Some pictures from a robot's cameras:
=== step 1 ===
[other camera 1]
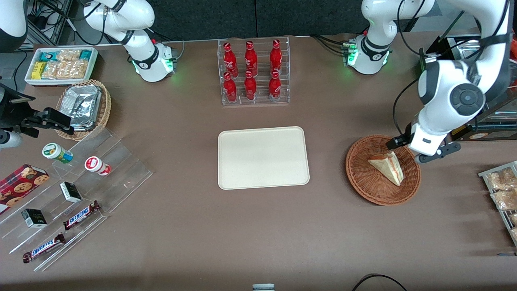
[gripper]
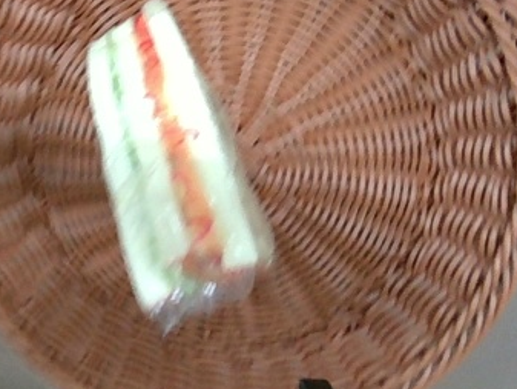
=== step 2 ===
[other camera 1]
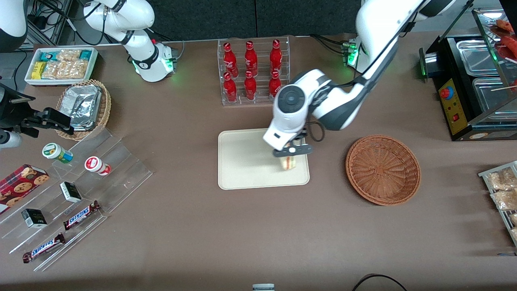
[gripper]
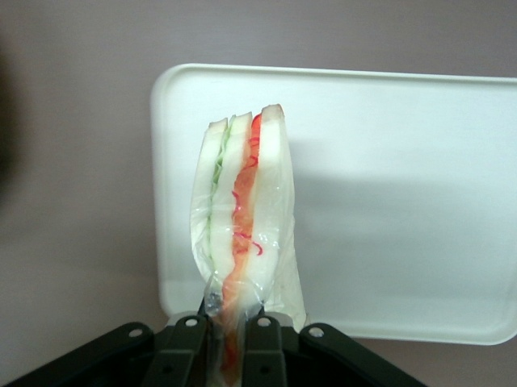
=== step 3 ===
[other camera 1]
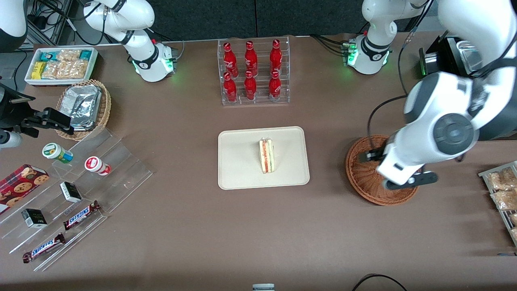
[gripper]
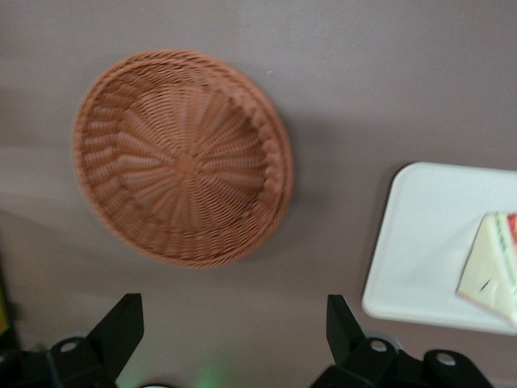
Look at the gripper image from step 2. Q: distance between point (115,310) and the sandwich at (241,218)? 29.1 cm.
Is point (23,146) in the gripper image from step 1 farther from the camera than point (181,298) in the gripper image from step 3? Nope.
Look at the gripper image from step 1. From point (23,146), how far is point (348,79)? 18.0 cm.
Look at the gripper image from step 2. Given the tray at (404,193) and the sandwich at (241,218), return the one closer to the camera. The sandwich.
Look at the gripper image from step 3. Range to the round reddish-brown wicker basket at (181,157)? 44.7 cm.
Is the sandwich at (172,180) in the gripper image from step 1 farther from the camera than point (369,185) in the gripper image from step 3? Nope.
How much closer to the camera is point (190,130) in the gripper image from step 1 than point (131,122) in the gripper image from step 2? 5.6 cm.
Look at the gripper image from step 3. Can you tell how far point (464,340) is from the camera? 53.4 cm.
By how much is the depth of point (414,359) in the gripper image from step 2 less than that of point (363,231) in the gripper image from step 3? 12.9 cm.
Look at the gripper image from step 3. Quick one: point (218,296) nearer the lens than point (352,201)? Nope.
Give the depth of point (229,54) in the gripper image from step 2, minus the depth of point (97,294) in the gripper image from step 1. -6.3 cm.
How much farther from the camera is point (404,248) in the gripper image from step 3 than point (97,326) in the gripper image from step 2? 11.6 cm.
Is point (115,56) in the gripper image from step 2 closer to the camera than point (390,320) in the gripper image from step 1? Yep.
